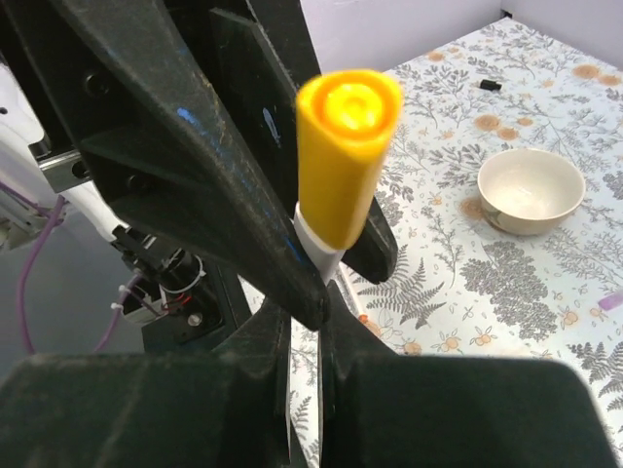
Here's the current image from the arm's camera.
1. Is point 407,14 farther from the camera than point 42,319?
A. Yes B. No
A
2. In this image, which is closer: point 144,145 or point 497,92?
A. point 144,145 B. point 497,92
A
3. Taking depth into account, what's the distance between point 154,140 and point 97,221?
A. 27 inches B. 51 inches C. 15 inches
C
4. Let me know the depth of point 97,221.
A. 92 inches B. 17 inches C. 29 inches D. 52 inches
B
5. What depth does the camera see point 154,140 at?
A. 19 inches B. 9 inches C. 4 inches D. 2 inches
C
6. What distance is point 17,24 from the camera at?
A. 2 inches B. 3 inches
B
